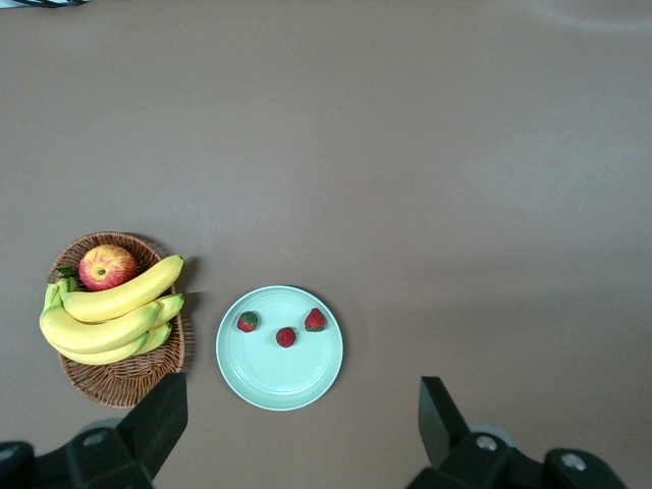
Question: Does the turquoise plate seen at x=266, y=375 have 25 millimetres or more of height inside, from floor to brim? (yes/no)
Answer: no

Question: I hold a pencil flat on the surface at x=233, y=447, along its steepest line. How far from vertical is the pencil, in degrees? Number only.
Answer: 90

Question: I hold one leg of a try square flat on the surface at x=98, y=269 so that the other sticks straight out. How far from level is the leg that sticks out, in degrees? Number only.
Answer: 78

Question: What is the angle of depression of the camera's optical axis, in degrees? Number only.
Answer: 87

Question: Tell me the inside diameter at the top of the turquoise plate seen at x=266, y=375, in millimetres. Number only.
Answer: 188

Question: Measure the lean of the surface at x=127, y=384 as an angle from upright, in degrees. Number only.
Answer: 66

